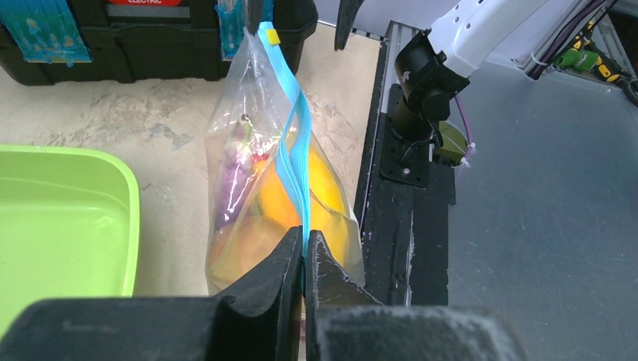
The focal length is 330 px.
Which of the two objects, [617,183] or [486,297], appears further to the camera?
[617,183]

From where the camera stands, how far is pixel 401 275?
0.39 m

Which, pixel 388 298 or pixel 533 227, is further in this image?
pixel 533 227

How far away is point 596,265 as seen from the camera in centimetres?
43.8

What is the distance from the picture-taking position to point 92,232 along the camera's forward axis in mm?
358

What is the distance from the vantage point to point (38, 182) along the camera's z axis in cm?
34.6

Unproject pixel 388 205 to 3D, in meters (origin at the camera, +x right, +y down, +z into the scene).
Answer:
(0.094, 0.034, 0.440)

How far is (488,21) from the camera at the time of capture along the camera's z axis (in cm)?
33.4

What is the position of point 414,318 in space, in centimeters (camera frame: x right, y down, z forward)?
(0.9, 1.4, 3.2)

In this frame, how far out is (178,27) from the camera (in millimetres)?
400

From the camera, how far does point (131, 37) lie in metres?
0.40

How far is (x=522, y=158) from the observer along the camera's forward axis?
0.53m

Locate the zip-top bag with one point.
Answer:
(243,217)

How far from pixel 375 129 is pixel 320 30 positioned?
0.26 metres

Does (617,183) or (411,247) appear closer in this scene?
(411,247)

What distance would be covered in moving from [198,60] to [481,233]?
459 mm

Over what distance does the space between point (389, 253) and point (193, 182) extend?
0.26 metres

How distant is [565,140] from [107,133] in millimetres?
724
